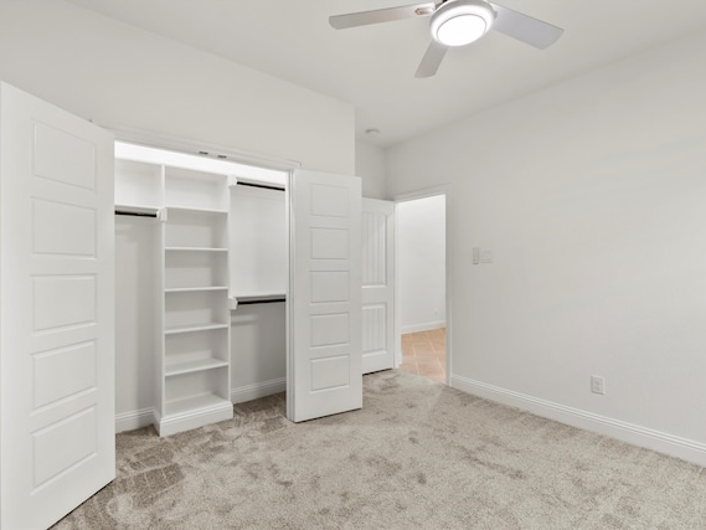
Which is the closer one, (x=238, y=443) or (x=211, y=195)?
(x=238, y=443)

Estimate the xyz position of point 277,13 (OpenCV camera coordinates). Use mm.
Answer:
(-451, -1507, 2250)

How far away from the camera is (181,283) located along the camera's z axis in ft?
10.5

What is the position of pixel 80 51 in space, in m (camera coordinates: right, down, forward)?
(-1.60, -1.26, 2.24)

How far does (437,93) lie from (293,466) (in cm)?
313

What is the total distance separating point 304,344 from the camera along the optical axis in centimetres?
306

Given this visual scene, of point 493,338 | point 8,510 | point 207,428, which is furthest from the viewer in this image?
point 493,338

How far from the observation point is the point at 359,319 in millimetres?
3331

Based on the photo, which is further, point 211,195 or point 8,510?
point 211,195

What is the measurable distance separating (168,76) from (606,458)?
3.87m

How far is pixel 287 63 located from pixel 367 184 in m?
1.99

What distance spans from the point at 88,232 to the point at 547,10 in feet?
9.49

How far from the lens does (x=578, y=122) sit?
2914 millimetres

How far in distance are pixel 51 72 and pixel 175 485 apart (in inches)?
96.5

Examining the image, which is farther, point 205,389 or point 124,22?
point 205,389

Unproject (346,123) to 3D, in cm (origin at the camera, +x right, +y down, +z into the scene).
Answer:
(-5, -131, 347)

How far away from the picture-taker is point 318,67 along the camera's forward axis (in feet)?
9.40

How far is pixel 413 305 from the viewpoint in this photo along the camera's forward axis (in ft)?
23.4

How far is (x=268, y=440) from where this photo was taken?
8.93ft

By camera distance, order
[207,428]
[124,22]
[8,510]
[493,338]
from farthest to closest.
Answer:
1. [493,338]
2. [207,428]
3. [124,22]
4. [8,510]

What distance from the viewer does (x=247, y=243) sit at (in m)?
3.61

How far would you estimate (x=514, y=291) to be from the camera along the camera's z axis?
3.36 m

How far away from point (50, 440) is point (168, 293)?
1397mm
